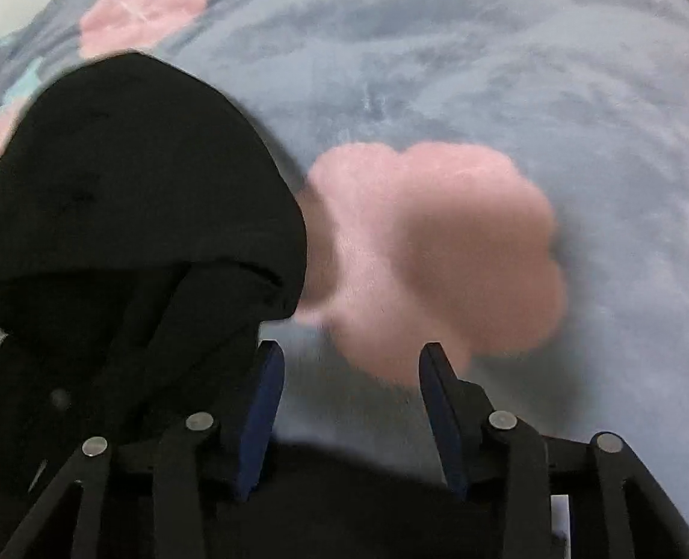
In terms of distance to the camera, between the grey flowered blanket at x=476, y=56 and the black hooded garment at x=133, y=194 the larger belongs to the grey flowered blanket.
In this photo, of the spot at x=258, y=33 and the spot at x=652, y=292, the one closer to the camera is the spot at x=652, y=292.
The Euclidean distance from the spot at x=426, y=92 to the grey flowered blanket at x=476, y=56 measures 4.8 cm.
The depth of the spot at x=426, y=92 is 19.8 cm.
In this photo, of the spot at x=248, y=50 and the spot at x=484, y=137, the more distant one is the spot at x=248, y=50.
